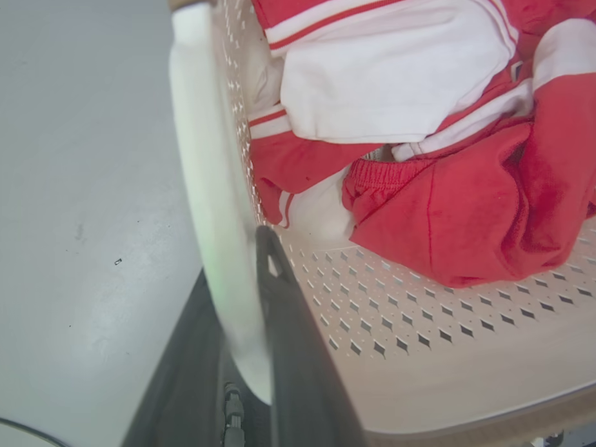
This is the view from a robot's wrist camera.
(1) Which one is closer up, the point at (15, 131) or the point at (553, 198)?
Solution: the point at (553, 198)
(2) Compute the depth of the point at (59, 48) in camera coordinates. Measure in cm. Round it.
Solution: 33 cm
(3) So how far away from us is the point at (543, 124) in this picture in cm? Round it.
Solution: 23 cm
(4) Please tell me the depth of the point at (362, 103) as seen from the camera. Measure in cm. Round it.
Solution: 23 cm
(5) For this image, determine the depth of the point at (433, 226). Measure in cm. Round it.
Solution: 25 cm
